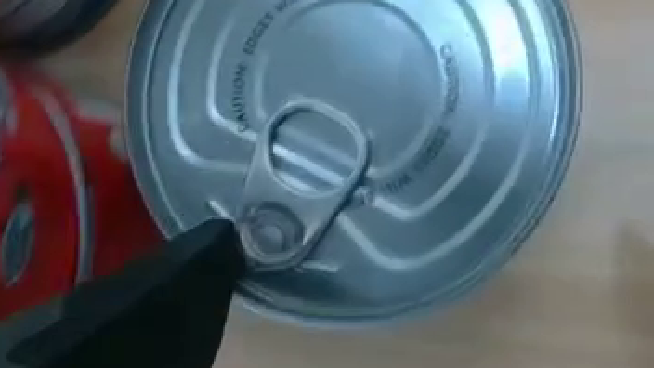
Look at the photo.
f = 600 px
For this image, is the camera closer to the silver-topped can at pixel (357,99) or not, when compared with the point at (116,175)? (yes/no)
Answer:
Yes
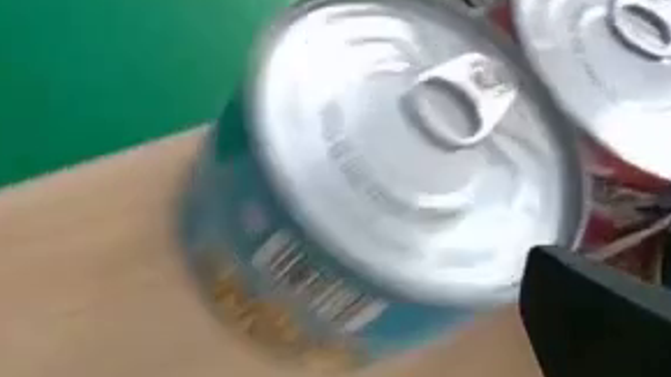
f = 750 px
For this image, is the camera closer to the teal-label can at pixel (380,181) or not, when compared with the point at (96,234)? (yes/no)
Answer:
Yes
